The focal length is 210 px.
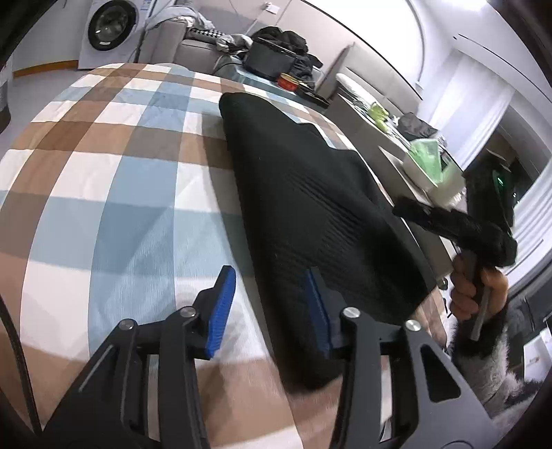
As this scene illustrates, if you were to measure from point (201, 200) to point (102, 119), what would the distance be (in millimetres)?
219

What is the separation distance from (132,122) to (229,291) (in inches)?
11.49

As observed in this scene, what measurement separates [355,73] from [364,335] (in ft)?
12.110

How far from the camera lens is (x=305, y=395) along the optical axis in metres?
0.138

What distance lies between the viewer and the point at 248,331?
6.26 inches

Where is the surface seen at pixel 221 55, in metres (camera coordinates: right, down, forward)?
(-0.456, -1.494, 1.501)

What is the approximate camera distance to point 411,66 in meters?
2.532

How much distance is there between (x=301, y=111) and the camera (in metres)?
0.605

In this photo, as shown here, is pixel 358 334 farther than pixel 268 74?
No

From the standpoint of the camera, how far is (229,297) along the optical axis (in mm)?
101

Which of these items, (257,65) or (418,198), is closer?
(418,198)

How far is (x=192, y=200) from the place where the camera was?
21.5cm

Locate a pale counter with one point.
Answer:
(407, 173)

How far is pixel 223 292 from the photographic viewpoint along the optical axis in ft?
0.305

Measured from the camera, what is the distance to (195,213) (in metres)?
0.207

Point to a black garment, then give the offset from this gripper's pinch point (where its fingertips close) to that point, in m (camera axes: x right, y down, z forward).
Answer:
[311, 193], offset (0.044, -0.060, 0.099)

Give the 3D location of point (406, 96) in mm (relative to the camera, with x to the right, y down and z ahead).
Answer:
(2570, -2298, 2938)

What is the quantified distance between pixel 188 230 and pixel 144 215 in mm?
47

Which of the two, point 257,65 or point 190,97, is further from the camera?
point 257,65
